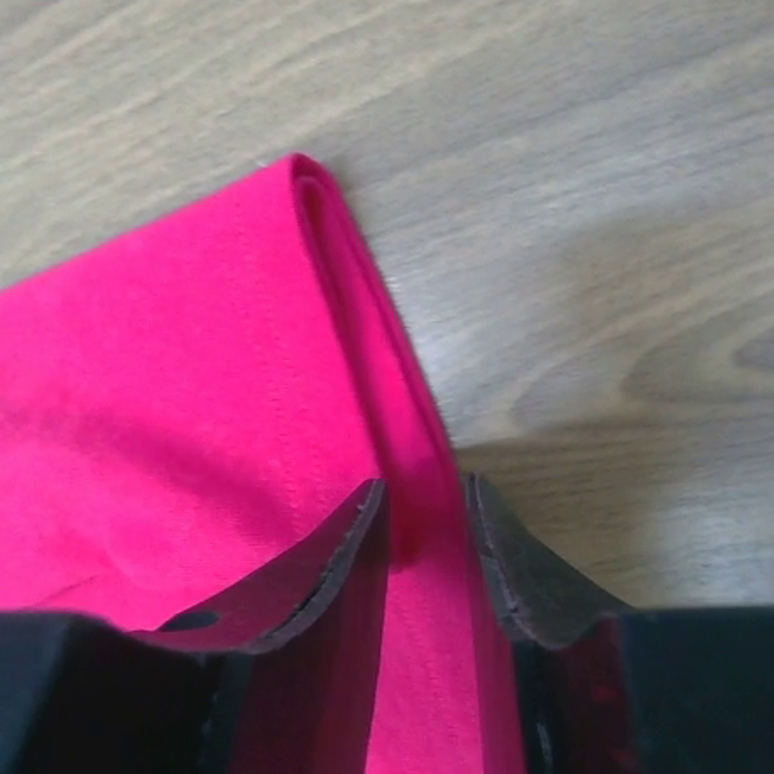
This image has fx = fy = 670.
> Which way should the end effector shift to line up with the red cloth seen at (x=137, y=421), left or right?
left
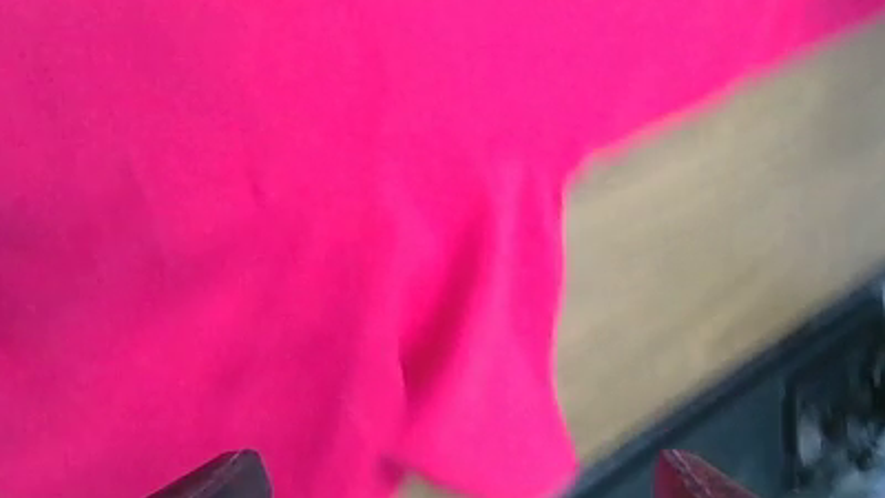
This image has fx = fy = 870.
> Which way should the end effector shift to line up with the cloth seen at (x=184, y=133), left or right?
left
